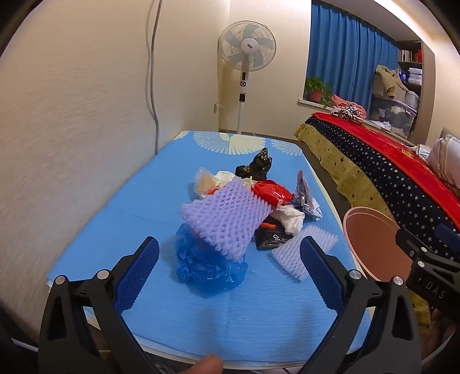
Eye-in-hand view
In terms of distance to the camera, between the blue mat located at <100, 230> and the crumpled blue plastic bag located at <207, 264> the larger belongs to the blue mat.
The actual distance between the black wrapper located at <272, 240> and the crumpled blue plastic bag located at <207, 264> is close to 12 centimetres.
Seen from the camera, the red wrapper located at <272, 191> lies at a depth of 29 centimetres.
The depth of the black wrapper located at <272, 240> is 26 centimetres.
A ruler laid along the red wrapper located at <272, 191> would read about 7 centimetres.
